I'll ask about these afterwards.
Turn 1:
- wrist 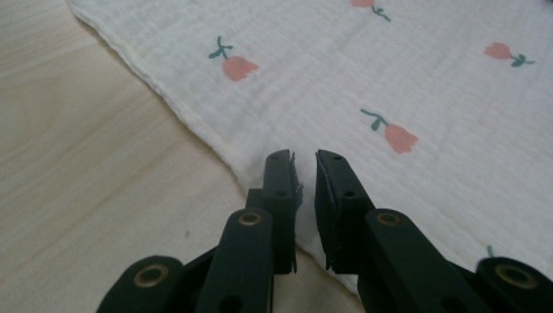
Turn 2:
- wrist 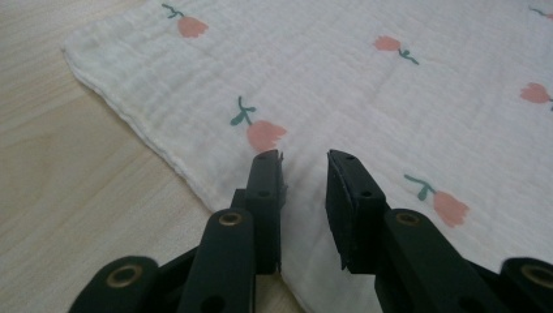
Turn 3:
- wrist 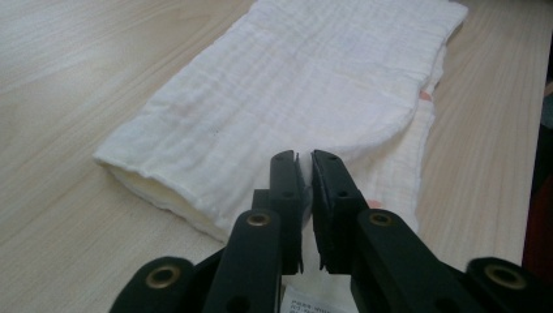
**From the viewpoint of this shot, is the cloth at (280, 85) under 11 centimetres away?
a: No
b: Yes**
a

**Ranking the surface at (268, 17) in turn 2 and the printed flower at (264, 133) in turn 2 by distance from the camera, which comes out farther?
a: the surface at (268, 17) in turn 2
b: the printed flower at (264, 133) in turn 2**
a

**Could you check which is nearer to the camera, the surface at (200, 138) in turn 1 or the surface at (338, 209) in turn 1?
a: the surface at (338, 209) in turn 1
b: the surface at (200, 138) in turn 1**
a

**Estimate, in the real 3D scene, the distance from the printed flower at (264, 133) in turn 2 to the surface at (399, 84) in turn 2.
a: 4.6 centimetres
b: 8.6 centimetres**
b

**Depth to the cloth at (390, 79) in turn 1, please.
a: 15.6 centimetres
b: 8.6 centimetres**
a

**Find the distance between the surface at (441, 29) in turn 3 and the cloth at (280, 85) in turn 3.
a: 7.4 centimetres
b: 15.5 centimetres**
b

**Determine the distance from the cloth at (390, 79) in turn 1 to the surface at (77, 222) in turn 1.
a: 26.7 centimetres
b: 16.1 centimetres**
b

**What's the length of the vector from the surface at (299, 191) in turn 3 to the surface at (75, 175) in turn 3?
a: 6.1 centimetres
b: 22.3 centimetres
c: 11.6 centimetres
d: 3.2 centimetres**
c

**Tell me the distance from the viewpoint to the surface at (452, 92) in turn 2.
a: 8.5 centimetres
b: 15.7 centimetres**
b

